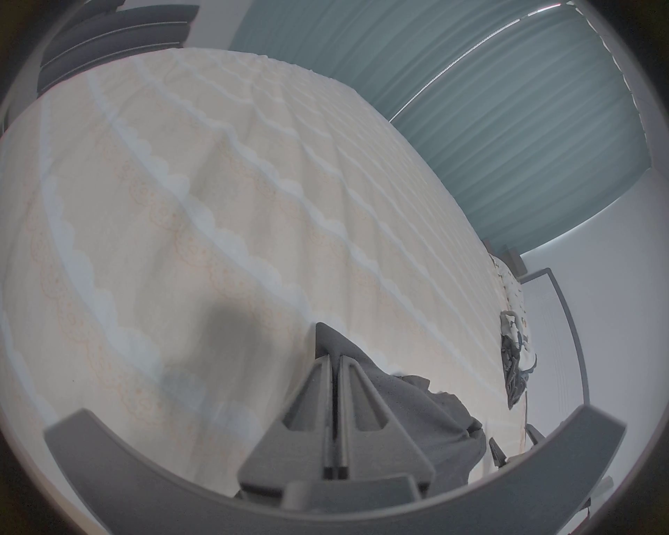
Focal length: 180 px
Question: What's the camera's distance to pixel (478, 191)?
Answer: 1.139 m

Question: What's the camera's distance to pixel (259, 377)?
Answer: 0.082 m

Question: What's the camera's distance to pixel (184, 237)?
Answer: 0.084 m

